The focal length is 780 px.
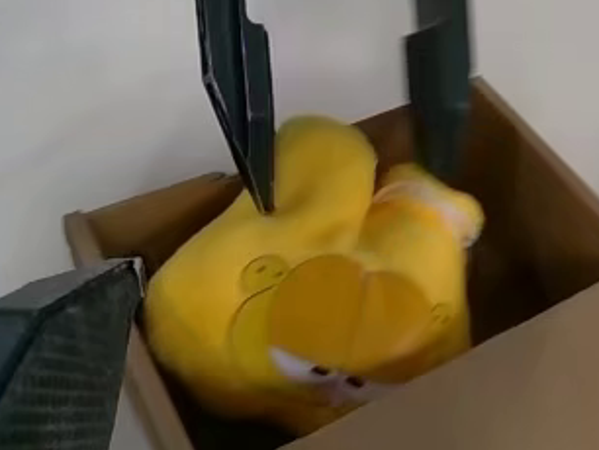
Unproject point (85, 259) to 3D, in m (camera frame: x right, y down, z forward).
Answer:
(-0.057, 0.009, 0.213)

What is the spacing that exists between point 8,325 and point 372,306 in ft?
0.452

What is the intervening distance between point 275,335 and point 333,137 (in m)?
0.062

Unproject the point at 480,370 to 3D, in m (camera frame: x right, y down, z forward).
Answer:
(0.046, 0.037, 0.190)

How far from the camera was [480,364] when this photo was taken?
0.191 meters

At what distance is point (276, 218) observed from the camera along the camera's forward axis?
0.216m

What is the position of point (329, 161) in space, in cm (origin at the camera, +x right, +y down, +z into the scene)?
(0.9, -1.9, 22.3)

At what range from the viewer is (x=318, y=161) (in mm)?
223

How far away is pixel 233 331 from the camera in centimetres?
20.5

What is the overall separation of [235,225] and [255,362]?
0.039 metres

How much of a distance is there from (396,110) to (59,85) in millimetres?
164

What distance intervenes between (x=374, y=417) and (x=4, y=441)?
0.123 metres

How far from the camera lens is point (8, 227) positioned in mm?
287

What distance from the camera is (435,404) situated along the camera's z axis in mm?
183

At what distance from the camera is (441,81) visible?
0.227 metres

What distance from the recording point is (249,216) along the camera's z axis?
0.717 feet

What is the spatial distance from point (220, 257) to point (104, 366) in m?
0.118

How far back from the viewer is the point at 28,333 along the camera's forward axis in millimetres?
75
